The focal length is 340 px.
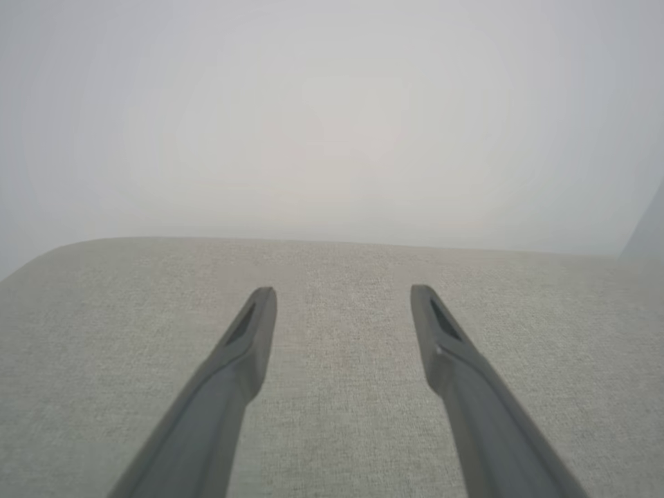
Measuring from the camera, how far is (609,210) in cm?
64.7

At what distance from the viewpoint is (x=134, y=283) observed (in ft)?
1.108

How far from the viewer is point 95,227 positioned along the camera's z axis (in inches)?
23.79

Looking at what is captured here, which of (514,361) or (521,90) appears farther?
(521,90)

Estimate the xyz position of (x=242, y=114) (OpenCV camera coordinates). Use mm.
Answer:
(-137, -207, 517)

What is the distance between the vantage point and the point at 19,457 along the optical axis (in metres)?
0.197

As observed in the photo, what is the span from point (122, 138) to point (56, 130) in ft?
0.321

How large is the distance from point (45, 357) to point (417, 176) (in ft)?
1.749

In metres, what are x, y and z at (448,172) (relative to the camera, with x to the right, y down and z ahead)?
(0.205, -0.135, 0.584)

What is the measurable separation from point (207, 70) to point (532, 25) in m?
0.481

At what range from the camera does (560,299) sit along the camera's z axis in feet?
1.102

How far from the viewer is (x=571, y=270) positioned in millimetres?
382

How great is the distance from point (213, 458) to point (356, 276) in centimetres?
31.1

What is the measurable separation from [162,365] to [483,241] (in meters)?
0.602

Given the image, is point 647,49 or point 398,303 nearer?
point 398,303

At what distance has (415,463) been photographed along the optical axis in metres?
0.206

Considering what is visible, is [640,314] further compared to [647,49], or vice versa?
[647,49]

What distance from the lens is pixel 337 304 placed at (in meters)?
0.327

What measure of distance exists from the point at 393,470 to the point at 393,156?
1.536 feet

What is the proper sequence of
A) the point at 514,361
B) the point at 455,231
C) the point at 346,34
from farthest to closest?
the point at 455,231 > the point at 346,34 > the point at 514,361

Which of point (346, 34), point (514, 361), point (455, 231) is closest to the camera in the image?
point (514, 361)

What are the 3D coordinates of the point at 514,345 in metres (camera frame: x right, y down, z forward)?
(0.157, 0.083, 0.284)

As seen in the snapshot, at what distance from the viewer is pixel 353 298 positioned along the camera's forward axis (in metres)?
0.336
